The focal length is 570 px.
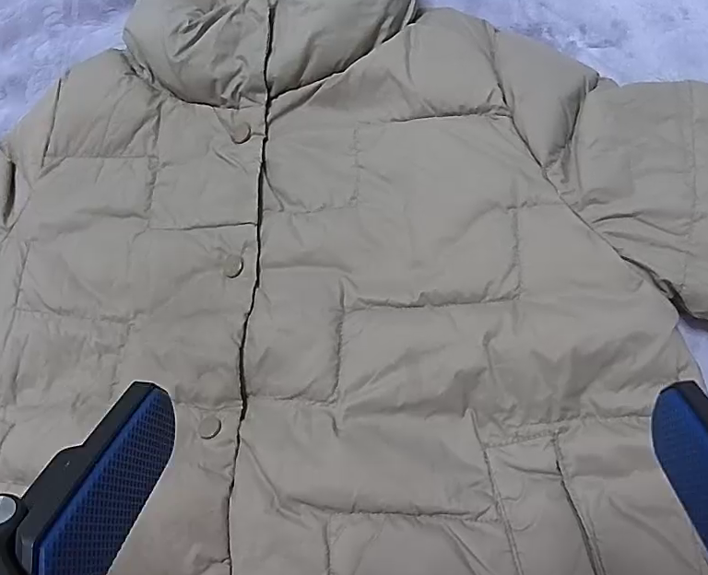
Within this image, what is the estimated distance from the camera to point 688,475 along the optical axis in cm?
8.7

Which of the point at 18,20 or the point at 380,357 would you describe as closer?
the point at 380,357

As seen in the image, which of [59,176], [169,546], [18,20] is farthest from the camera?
[18,20]

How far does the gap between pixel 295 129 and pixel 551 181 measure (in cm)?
17.8

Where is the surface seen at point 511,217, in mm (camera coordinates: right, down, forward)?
(90, -40, 319)

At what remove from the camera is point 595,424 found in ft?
0.902

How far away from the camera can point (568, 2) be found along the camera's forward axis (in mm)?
395

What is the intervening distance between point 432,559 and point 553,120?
26.6cm

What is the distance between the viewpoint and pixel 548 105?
1.099 feet

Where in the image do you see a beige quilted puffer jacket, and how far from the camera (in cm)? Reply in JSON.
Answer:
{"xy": [353, 298], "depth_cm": 33.2}

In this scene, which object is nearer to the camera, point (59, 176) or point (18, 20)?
point (59, 176)

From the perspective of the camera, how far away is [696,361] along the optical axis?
0.932ft

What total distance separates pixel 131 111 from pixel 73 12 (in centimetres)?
21.4

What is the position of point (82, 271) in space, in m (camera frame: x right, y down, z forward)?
(-0.194, -0.008, 0.374)

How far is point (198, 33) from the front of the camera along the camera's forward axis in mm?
387

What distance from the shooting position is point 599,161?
0.309 meters

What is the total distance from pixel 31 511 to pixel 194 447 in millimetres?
246

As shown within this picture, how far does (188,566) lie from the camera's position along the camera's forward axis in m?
0.279
